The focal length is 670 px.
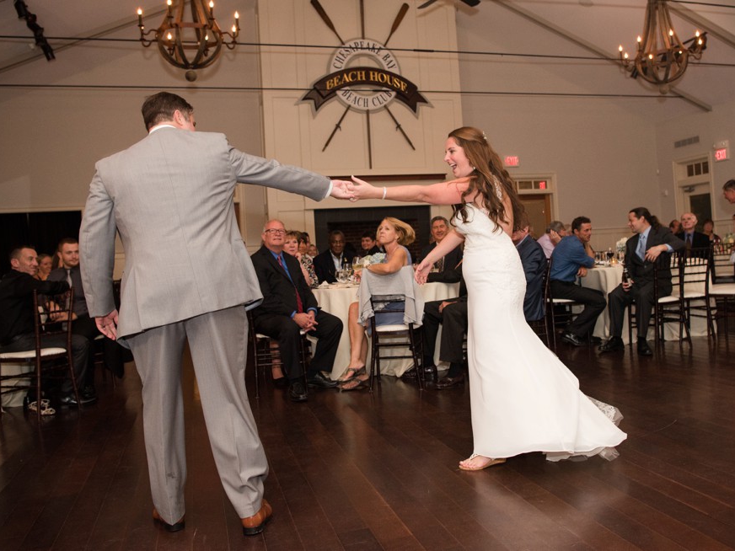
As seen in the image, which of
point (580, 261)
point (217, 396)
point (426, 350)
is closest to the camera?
point (217, 396)

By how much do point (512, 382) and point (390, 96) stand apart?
8.59m

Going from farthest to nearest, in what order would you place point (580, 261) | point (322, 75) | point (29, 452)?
1. point (322, 75)
2. point (580, 261)
3. point (29, 452)

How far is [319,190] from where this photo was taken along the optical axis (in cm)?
252

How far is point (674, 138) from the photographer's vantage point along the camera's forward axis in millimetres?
13114

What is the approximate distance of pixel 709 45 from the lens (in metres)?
10.9

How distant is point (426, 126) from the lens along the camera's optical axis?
11.1 metres

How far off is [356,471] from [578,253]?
3.99m

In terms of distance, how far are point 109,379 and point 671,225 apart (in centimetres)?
911

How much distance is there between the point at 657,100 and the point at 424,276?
11.4m

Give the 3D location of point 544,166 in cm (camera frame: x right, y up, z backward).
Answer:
(335, 206, -1278)

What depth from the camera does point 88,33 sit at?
10.3 m

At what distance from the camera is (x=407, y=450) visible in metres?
3.38

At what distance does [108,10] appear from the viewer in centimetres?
987

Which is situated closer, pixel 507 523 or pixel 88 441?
pixel 507 523

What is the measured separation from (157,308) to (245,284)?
310 millimetres

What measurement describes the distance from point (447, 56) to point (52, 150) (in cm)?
667

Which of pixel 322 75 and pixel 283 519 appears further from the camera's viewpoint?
pixel 322 75

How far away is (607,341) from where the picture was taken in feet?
20.7

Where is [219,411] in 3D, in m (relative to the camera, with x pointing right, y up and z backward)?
(-0.52, -0.48, -2.35)

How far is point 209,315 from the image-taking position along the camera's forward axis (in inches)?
92.1

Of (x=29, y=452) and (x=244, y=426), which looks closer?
(x=244, y=426)

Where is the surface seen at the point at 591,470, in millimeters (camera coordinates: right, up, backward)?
(958, -836, -2905)
